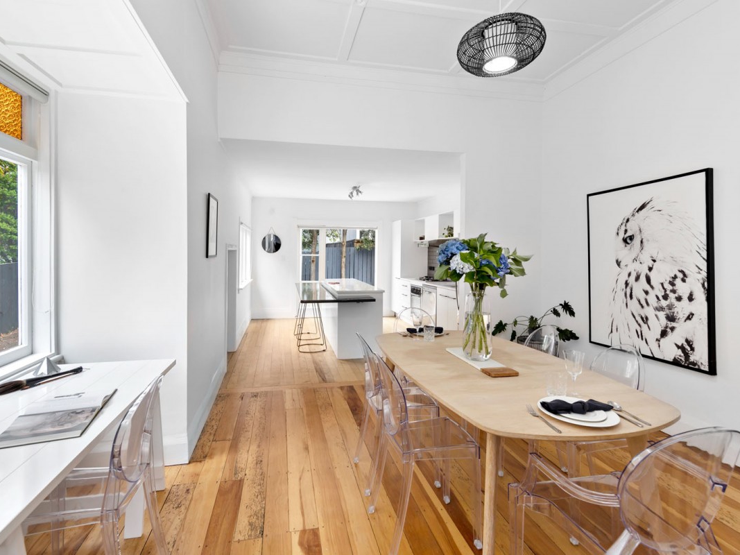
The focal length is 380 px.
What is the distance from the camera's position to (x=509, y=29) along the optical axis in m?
2.29

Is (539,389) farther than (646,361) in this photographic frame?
No

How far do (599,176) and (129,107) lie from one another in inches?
140

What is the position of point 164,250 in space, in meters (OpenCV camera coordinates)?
(-1.23, -0.16, 2.32)

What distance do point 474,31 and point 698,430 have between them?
212 cm

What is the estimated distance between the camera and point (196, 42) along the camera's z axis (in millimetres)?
2489

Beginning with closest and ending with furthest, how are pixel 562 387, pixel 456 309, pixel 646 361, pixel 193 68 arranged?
pixel 562 387 < pixel 193 68 < pixel 646 361 < pixel 456 309

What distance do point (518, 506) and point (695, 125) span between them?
2.73 metres

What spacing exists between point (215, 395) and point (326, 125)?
2.67 m

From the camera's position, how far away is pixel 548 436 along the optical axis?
1.26 m

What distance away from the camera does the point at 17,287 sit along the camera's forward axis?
6.77 ft

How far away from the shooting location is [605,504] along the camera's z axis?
4.15 ft

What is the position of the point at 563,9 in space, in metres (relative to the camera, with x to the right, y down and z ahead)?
(1.38, -1.91, 2.72)

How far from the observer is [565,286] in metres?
3.73

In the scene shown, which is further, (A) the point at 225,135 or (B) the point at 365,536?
(A) the point at 225,135

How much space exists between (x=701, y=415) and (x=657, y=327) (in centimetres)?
62

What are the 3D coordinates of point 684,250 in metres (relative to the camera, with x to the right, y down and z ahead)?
(2.14, -0.19, 2.57)

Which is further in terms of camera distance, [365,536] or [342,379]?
[342,379]

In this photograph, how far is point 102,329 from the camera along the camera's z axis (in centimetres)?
228

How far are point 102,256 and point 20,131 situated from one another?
28.6 inches

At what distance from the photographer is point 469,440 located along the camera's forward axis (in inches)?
71.3

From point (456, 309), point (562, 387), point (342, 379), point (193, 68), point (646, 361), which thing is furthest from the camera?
point (456, 309)

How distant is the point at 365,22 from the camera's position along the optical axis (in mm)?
2905
